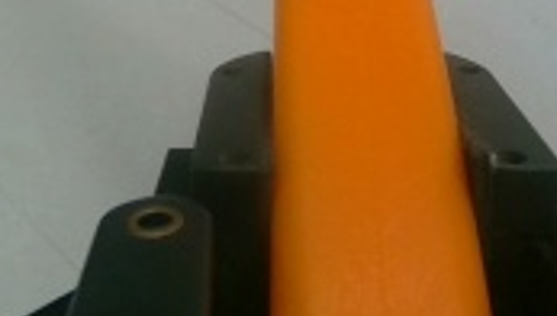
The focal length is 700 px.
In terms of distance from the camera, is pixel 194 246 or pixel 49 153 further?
pixel 49 153

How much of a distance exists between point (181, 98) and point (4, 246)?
6.5 centimetres

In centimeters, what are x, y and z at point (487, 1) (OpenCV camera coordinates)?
(7.0, -5.3, 23.0)

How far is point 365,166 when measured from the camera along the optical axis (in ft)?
0.27

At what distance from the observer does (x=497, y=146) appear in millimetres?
80

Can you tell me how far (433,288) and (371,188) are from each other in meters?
0.01

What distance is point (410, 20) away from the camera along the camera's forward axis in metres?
0.09

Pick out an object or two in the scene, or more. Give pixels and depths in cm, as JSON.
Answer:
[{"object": "orange plastic handle", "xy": [375, 169], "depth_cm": 8.1}]

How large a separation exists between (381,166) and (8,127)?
0.536ft

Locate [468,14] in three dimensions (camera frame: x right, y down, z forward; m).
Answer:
(0.063, -0.048, 0.228)

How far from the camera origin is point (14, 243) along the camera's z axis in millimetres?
193

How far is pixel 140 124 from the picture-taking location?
0.21m

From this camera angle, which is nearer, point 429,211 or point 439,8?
point 429,211

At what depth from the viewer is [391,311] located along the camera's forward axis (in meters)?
0.07

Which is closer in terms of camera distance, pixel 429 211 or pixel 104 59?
pixel 429 211

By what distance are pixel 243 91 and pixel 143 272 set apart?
0.119 feet

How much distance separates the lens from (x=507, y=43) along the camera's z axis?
0.722 ft

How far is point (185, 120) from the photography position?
21.2 centimetres
